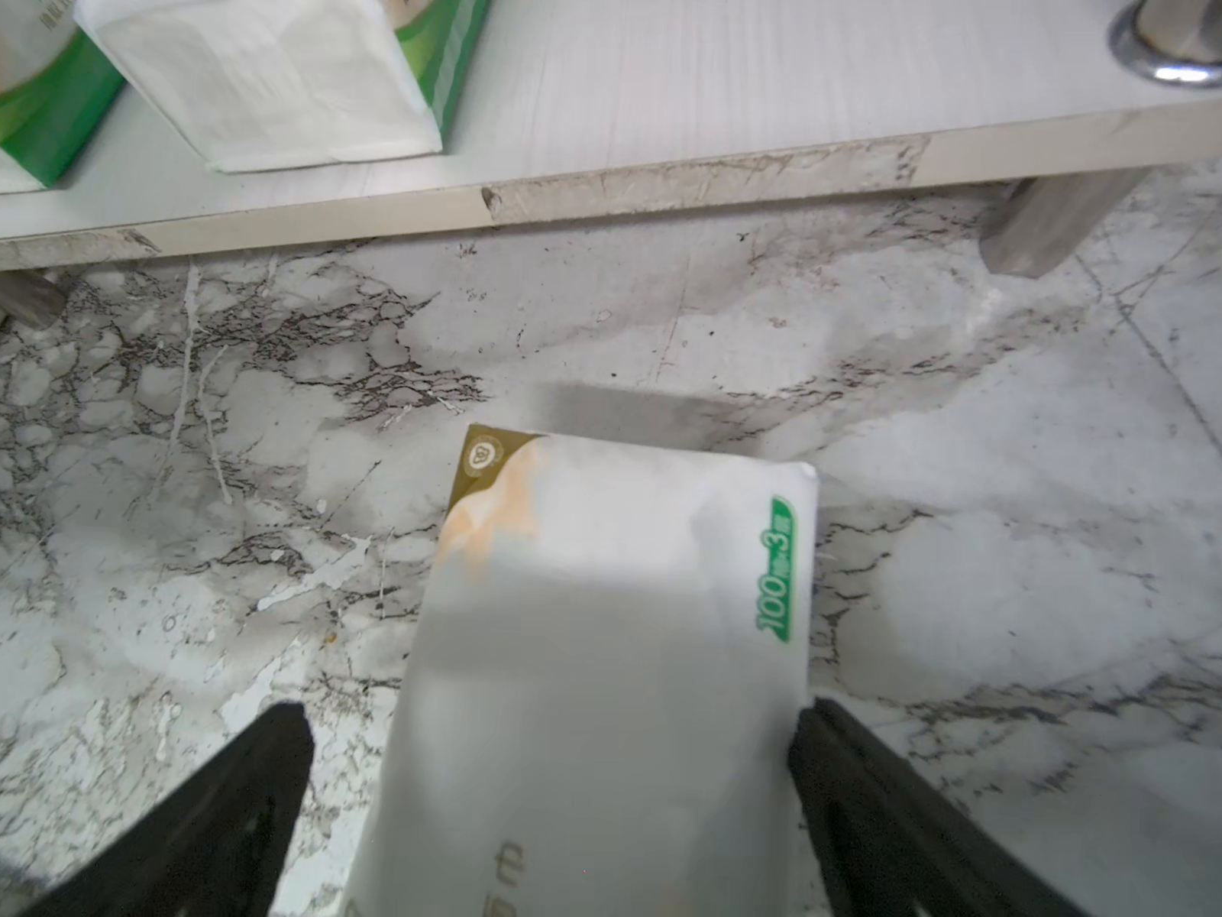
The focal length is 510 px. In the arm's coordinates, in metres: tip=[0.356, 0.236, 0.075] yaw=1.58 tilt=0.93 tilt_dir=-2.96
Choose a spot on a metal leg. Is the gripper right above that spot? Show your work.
Metal leg: at (1055, 208)
Spot straight below the gripper: (562, 736)
Error right in the picture ≈ 0.144 m
Error up in the picture ≈ 0.132 m
Picture right, in the arm's axes = (cos(yaw), sin(yaw)) = (cos(1.58), sin(1.58)) = (-0.009, 1.000)
Picture up, in the arm's axes = (-sin(yaw), cos(yaw)) = (-1.000, -0.009)
Move = error right * picture right + error up * picture up = 0.144 * (-0.009, 1.000) + 0.132 * (-1.000, -0.009) = (-0.133, 0.143) m
Target = tip + move = (0.356, 0.236) + (-0.133, 0.143) = (0.223, 0.379) m
Distance to move = sqrt((-0.133)^2 + 0.143^2) = 0.195 m
Lined up (within 0.02 m)? 0.195 >= 0.02, so no
